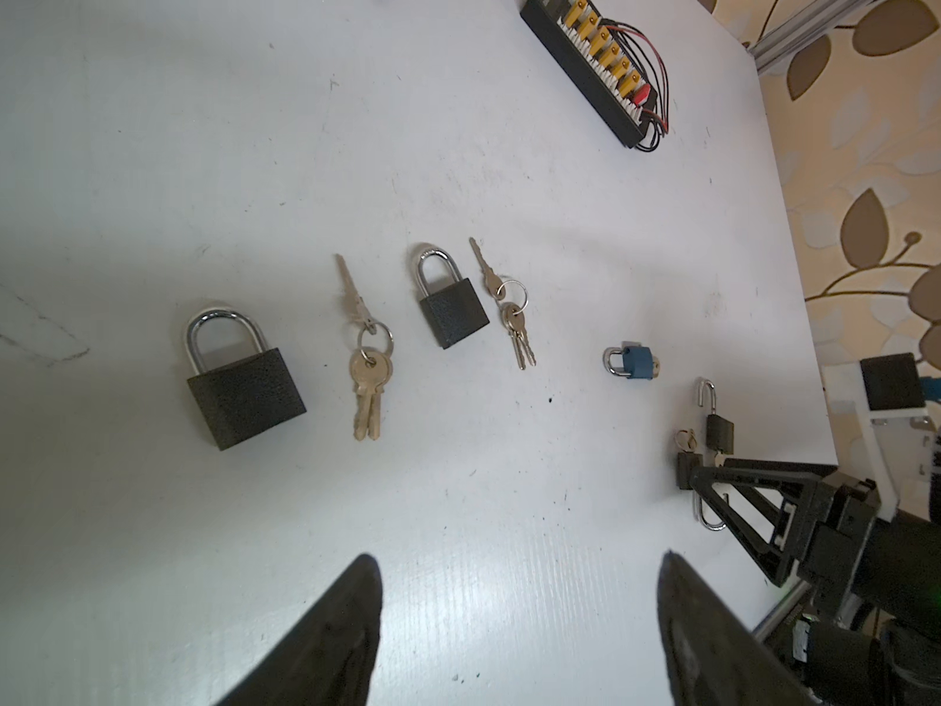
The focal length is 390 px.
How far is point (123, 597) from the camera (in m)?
0.134
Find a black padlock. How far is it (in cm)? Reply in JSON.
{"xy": [246, 395], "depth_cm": 15.5}
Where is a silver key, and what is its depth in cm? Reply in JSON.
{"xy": [368, 376], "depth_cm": 19.1}
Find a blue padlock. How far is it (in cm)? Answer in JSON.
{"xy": [638, 363], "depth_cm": 31.0}
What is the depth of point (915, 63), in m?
0.557
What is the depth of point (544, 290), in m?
0.276
